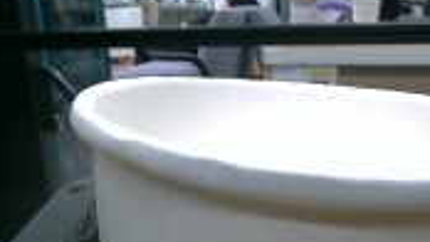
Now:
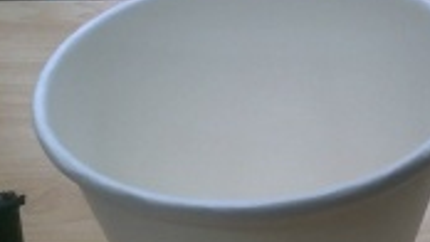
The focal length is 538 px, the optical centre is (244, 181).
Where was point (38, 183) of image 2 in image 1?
out of view
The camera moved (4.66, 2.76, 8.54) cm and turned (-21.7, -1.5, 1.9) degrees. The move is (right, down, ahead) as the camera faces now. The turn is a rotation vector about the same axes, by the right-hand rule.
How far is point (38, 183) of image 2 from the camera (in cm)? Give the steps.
Same point in image 1: out of view, so can't triangulate
Depth by eye ≈ 21.3 cm
